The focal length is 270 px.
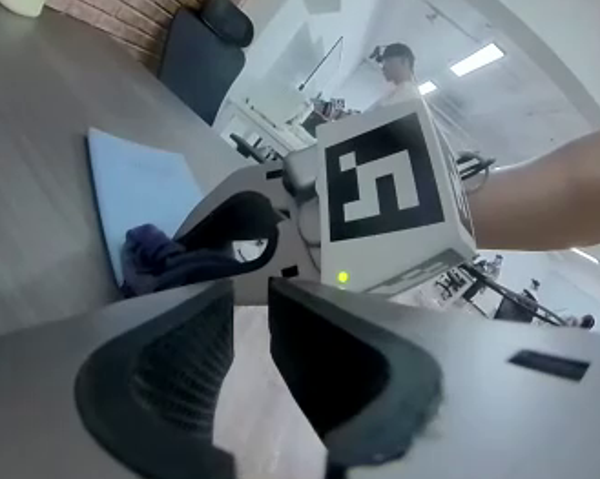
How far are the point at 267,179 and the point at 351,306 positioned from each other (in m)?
0.128

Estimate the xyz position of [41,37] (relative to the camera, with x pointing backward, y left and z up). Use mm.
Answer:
(-275, 481, 343)

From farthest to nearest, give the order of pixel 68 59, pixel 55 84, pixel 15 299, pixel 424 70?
pixel 424 70
pixel 68 59
pixel 55 84
pixel 15 299

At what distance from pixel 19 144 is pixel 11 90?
109 mm

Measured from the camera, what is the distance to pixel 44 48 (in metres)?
0.270

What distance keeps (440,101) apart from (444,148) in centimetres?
539.3

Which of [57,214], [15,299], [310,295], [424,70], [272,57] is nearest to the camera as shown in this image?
[310,295]

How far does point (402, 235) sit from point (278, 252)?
84 mm

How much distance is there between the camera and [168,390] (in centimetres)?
7.5

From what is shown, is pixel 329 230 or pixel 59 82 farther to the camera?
pixel 59 82

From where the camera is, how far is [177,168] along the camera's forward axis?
0.361 meters

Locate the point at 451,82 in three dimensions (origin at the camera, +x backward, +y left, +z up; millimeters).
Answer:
(-3739, -2530, 2287)

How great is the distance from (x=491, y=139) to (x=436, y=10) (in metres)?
2.674

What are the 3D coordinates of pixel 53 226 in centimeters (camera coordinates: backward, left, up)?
(-17.0, 19.0, -0.4)

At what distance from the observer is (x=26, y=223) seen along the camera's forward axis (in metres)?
0.150

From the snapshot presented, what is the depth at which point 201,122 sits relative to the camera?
622mm

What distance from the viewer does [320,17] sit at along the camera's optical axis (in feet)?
5.403

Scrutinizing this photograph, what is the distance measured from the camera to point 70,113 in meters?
0.251

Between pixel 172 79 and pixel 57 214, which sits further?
pixel 172 79

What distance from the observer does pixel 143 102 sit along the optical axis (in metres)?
0.442

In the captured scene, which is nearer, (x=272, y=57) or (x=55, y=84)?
(x=55, y=84)

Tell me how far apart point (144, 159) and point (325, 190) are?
0.938 feet

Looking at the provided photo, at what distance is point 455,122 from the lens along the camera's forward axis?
14.740 feet
